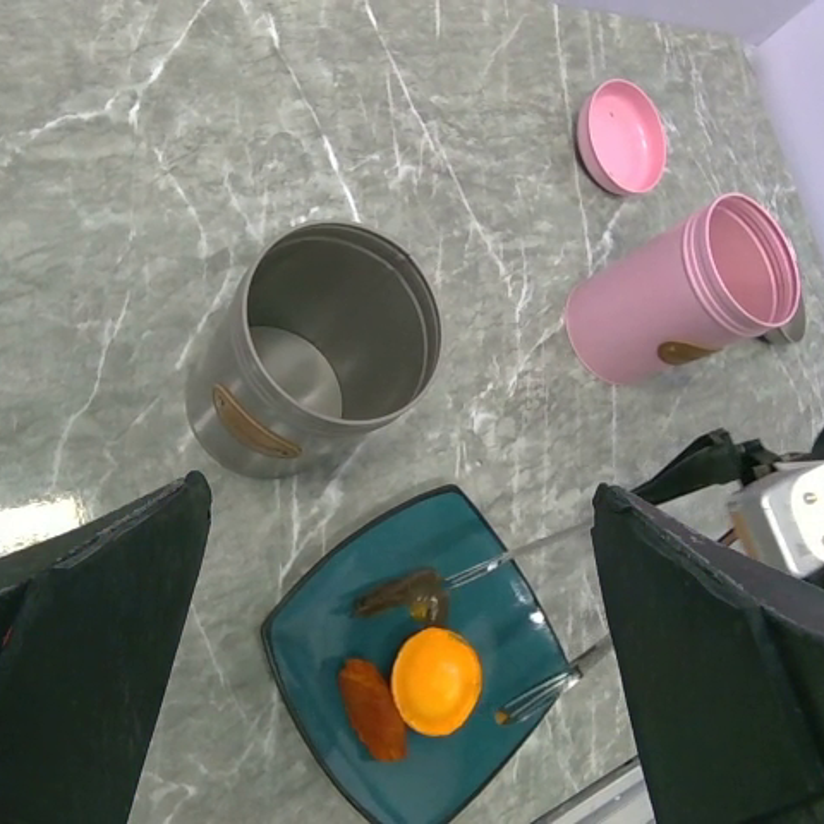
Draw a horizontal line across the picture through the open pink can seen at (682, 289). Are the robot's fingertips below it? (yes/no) yes
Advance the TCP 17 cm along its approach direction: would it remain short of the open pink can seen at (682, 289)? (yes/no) yes
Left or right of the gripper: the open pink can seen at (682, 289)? right
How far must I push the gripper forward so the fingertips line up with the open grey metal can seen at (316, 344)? 25.0 cm
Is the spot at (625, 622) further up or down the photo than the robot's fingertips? down
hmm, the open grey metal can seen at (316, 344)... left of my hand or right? left
